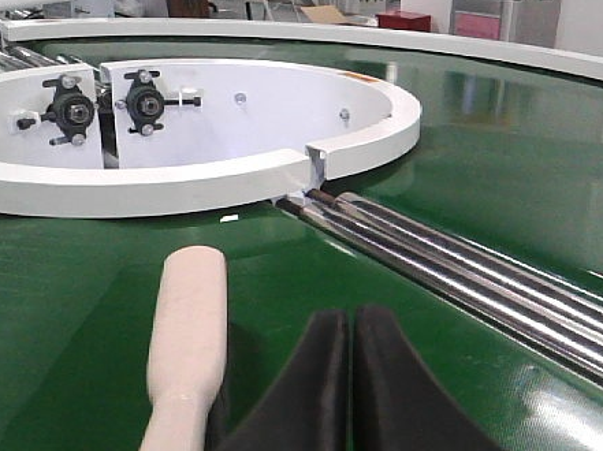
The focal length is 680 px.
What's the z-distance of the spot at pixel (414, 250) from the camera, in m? 0.565
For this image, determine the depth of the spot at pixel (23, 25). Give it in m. 1.462
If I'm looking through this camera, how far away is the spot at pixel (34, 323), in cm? 46.3
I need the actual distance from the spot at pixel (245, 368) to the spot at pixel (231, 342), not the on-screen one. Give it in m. 0.030
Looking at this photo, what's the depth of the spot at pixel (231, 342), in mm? 443
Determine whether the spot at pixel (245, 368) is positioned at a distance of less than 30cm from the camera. No
